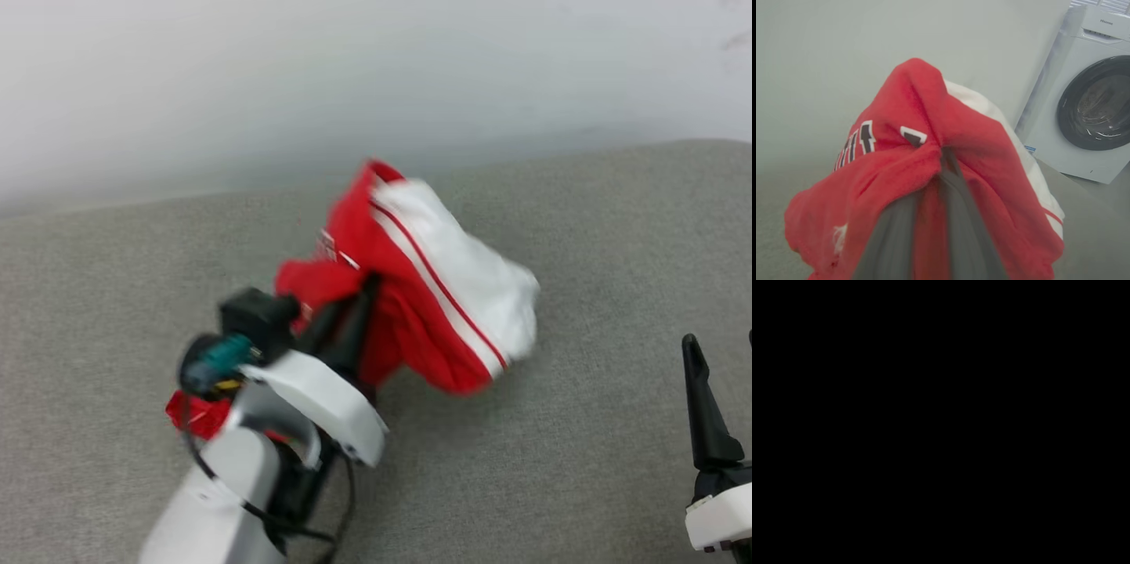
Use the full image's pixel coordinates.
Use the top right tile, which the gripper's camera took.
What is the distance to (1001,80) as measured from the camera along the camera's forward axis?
88.2 centimetres

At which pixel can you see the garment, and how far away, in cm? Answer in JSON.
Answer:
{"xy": [969, 136], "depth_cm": 9.1}

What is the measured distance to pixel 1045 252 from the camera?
116mm

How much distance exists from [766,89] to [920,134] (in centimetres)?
51.0

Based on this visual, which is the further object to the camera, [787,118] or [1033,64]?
[1033,64]

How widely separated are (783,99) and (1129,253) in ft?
2.576

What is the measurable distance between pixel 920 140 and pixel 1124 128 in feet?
4.209

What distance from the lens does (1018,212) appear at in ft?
0.350

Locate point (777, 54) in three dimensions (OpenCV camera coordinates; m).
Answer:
(-0.360, -0.186, 0.381)

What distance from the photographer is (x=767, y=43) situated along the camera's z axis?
0.362 m

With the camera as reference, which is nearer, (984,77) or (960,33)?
(960,33)

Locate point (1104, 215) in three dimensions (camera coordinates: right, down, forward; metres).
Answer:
(0.348, 0.164, 0.412)

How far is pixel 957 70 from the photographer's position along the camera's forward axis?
69.7 cm

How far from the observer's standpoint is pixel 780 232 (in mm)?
226

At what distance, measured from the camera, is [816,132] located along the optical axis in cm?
51.0

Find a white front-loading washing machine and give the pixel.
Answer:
[1110, 97]

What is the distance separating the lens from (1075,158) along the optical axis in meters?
1.098

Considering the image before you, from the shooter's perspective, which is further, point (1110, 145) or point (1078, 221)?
point (1110, 145)

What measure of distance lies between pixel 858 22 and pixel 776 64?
0.207 metres
